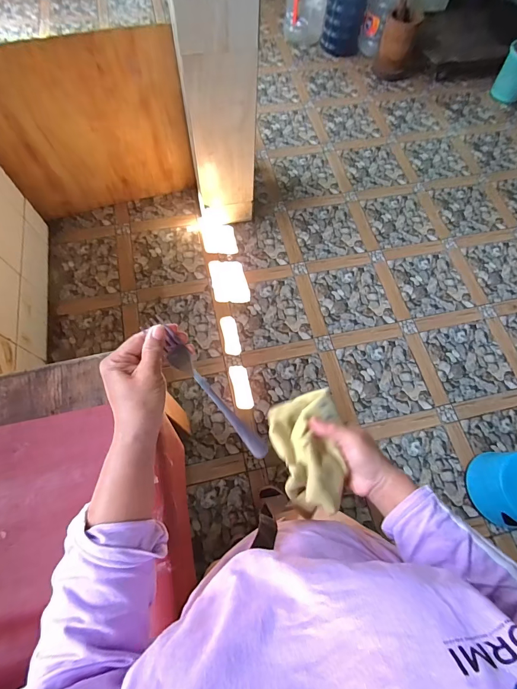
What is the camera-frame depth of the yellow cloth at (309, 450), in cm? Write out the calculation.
Edge pixels: (296, 396), (331, 514)
Physical size parallel to the image plane: about 13.6 cm
Size in the image = sqrt((331 - 296)^2 + (514 - 396)^2) = 123 px
Focal length: about 330 px
Distance = focal length * physical size / size in the image = 330 * 13.6 / 123 = 36.5 cm
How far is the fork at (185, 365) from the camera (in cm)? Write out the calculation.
Edge pixels: (156, 323), (266, 455)
Physical size parallel to the image plane: about 17.7 cm
Size in the image = sqrt((266 - 156)^2 + (455 - 323)^2) = 172 px
Distance = focal length * physical size / size in the image = 330 * 17.7 / 172 = 34.0 cm
